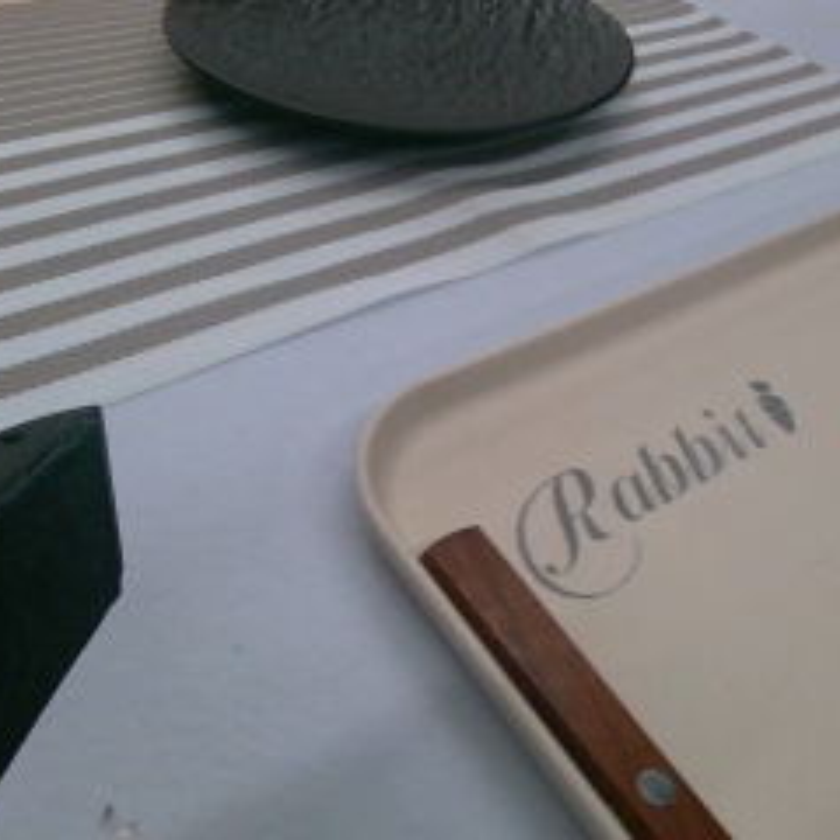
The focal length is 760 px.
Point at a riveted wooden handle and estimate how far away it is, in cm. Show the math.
Pixel: (488, 589)
Edge pixels: (544, 720), (598, 676)
Size in the image = sqrt((598 - 544)**2 + (720 - 676)**2) = 70 px
Real size ~ 1.4 cm
Depth = focal length * real size / size in the image = 760 * 1.4 / 70 = 15.2 cm
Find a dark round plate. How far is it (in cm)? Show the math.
Pixel: (449, 68)
Edge pixels: (197, 68), (631, 68)
Size in the image = 631 - 197 = 434 px
Real size ~ 18.0 cm
Depth = focal length * real size / size in the image = 760 * 18.0 / 434 = 31.5 cm
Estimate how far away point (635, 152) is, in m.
0.323
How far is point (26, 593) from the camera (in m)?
0.073
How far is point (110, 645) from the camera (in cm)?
15.4
